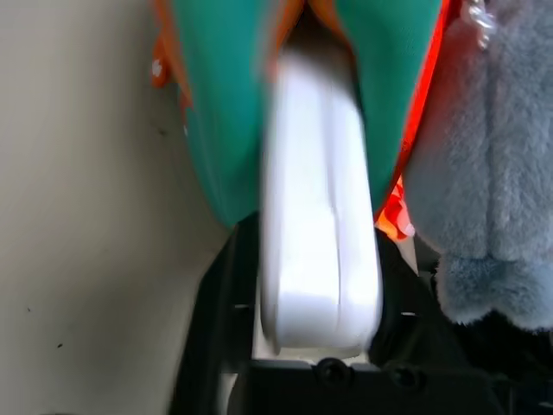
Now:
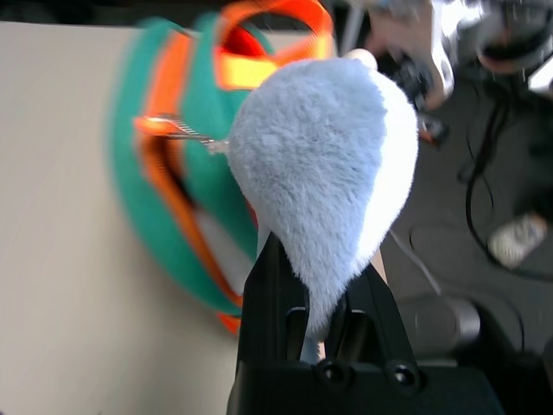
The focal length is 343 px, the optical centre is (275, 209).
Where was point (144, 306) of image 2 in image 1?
[107, 210]
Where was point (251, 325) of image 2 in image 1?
on the gripper
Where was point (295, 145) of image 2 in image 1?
moved
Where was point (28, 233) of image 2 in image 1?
out of view
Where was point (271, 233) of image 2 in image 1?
on the gripper
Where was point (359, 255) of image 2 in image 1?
moved
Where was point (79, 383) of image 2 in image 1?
[19, 310]
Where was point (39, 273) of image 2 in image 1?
out of view
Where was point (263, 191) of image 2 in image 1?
moved
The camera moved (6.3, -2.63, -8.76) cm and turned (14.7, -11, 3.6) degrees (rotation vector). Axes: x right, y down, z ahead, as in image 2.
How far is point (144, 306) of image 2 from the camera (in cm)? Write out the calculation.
Same point in image 1: (107, 210)
Lens distortion: small
Without the rotation = (107, 210) rotated by (-14.7, 11, -3.6) degrees = (181, 305)
Parallax in x = 181 − 144 = 37 px
Pixels from centre = 181 − 275 = -94 px
Depth = (focal length × move right − pixels from centre × move ahead) ÷ parallax = (343 × 6.3 − (-94) × (-8.76)) ÷ 37 = (2160.9 − 823.44) ÷ 37 = 1337.46 ÷ 37 = 36.1 cm
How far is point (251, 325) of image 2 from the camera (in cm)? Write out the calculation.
Same point in image 1: it moves with the camera, so can't triangulate
Depth ≈ 8.0 cm
